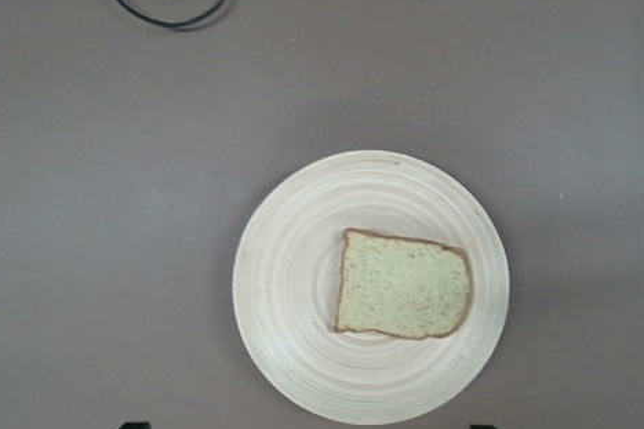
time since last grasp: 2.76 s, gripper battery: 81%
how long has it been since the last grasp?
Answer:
2.76 s
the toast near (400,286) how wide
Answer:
143 millimeters
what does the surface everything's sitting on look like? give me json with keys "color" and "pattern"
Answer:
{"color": "grayish brown", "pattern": "plain"}
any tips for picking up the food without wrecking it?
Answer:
grip it gently by the crust edges so the soft middle doesn't get squashed or torn.
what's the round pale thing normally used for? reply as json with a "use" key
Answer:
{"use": "serving or holding food"}
